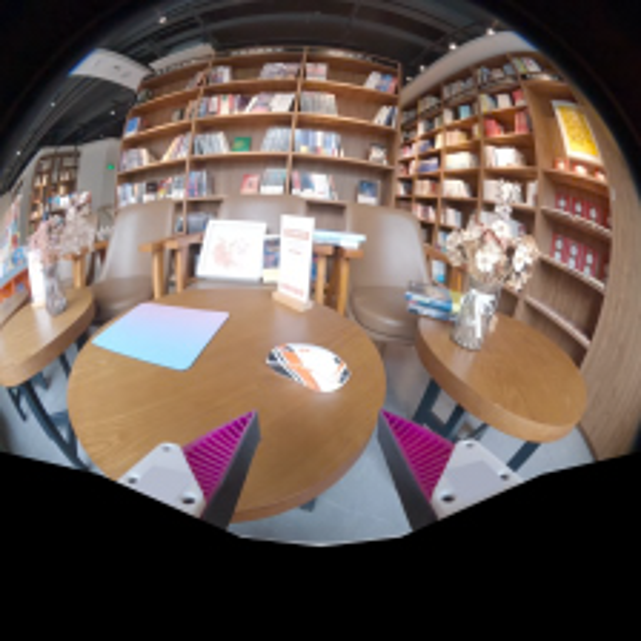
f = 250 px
### In camera-relative terms, what left/right, up/down and forward/back movement carries the round wooden worktop at (173, 416) to the position of the mouse at (310, 364)? Give it in cm.
right by 16.7, then up by 5.5, then forward by 10.2

### With fingers that open to 10 cm, is the mouse too wide for the gripper to close around it?
No.

